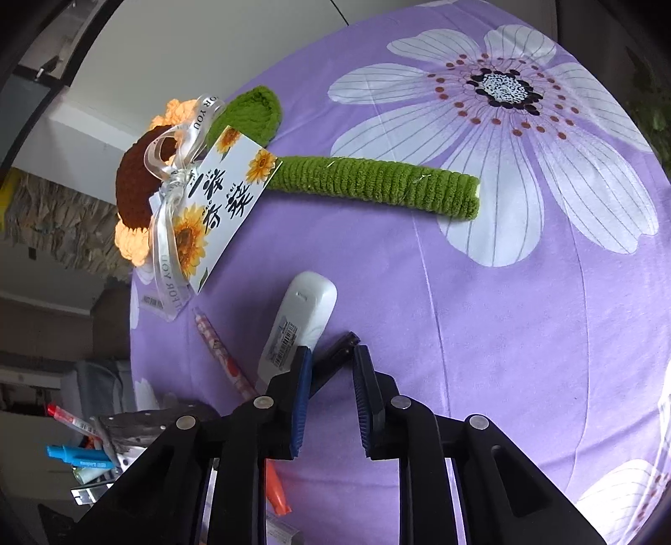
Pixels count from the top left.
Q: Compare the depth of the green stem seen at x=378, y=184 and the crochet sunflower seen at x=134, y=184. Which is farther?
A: The crochet sunflower
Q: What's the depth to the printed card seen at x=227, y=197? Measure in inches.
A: About 6.2 in
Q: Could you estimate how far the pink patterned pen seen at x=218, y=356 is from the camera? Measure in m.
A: About 0.165 m
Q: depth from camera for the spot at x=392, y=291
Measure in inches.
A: About 4.9 in
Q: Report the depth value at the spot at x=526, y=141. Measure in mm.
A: About 98 mm
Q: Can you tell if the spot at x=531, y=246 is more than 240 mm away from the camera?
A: No
